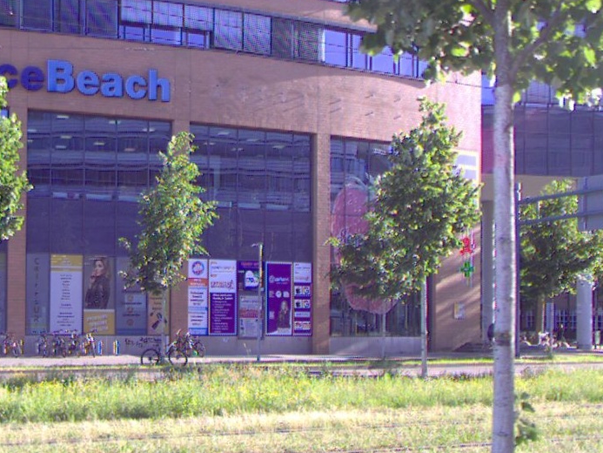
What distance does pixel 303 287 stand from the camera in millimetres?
43116

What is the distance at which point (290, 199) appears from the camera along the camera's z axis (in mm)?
43047

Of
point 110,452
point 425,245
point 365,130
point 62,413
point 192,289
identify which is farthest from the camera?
point 365,130

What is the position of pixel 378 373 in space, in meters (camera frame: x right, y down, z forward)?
(1.58, 3.02, 18.91)

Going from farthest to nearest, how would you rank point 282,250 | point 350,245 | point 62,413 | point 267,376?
point 282,250, point 350,245, point 267,376, point 62,413

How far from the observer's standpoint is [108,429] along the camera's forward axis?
37.0 ft

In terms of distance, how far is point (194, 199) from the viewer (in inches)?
1183

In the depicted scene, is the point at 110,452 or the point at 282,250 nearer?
the point at 110,452

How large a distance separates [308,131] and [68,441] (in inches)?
1367

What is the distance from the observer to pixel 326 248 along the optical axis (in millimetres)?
44157

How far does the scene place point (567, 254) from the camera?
136 feet

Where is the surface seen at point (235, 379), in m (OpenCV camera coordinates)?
(-1.33, 2.97, 17.35)

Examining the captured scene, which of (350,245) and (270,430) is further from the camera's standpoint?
(350,245)

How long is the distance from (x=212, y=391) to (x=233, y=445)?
221 inches

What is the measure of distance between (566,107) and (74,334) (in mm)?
31543

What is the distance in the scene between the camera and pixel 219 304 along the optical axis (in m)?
40.6

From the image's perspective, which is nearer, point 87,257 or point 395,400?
point 395,400

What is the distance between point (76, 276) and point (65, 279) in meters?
0.50

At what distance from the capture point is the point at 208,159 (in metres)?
43.8

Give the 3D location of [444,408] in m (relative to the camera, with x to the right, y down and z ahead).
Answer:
(2.41, 3.07, 15.71)

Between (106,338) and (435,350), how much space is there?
14310 millimetres

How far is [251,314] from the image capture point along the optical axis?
41.5 metres

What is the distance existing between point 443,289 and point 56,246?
21483mm
